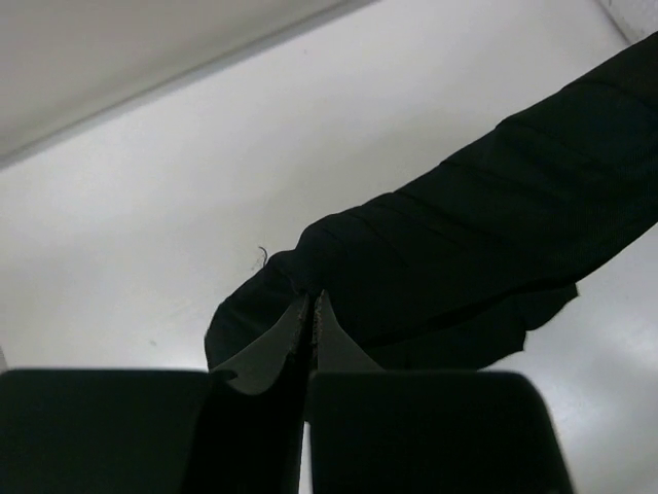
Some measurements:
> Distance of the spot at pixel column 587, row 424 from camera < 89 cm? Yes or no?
yes
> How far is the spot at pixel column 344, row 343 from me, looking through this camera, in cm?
9.5 cm
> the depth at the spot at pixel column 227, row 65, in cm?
53.4 cm
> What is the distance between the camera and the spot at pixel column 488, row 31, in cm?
55.6 cm
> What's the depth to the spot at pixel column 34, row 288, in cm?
46.8 cm
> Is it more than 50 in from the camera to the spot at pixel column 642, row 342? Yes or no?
no
